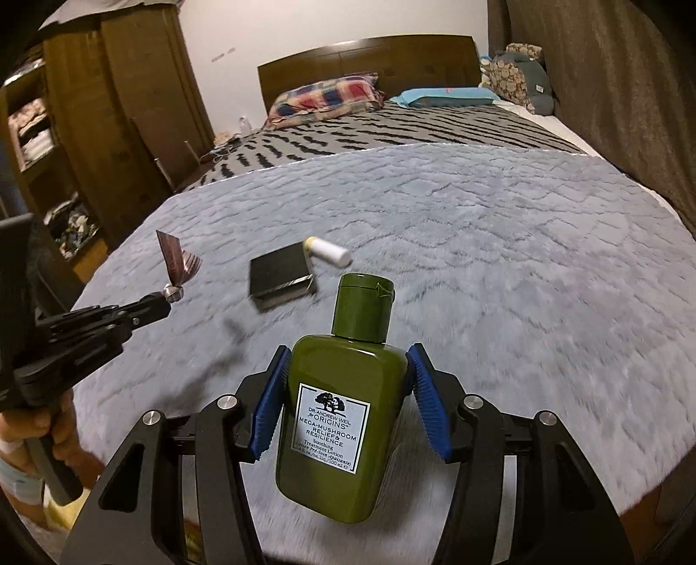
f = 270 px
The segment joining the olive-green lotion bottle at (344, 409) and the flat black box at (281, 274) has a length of 210 mm.
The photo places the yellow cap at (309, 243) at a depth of 319 mm.
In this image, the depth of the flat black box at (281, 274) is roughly 280 mm.
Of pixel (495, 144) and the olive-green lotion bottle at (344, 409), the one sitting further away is pixel (495, 144).
